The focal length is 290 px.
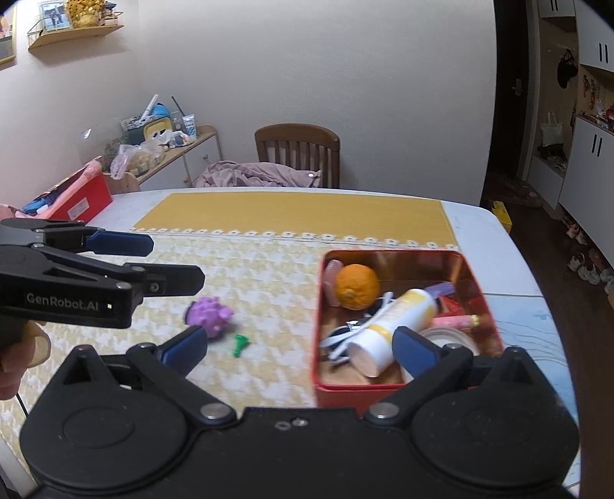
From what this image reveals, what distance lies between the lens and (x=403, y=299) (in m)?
0.293

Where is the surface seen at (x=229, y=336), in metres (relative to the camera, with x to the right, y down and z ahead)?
(-0.089, 0.091, 0.338)

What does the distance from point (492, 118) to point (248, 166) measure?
1.106m

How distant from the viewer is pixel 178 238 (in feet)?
1.728

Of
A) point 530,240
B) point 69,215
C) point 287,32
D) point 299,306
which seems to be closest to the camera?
point 299,306

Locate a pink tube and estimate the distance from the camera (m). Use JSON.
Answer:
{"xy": [457, 321], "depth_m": 0.277}

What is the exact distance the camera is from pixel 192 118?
108.2 cm

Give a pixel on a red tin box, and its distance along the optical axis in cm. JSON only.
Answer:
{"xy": [466, 289], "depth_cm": 31.1}

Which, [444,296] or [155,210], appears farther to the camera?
[155,210]

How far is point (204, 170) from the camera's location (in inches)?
46.71

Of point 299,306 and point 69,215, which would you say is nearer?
point 299,306

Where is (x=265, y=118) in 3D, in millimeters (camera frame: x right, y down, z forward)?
(-164, -657, 1177)

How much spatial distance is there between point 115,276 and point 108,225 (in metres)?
0.680

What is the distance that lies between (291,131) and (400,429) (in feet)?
4.052

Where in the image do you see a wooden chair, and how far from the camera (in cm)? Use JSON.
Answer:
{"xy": [297, 153], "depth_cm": 121.4}

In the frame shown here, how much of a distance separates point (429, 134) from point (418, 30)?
47.3cm

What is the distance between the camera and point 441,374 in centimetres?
7.0

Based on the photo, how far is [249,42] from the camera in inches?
37.45

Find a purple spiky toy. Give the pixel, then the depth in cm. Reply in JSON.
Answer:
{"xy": [210, 312], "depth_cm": 31.6}

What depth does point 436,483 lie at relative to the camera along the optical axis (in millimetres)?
35

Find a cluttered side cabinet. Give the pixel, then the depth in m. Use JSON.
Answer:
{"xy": [165, 153], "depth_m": 1.021}

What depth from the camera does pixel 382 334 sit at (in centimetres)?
25.9
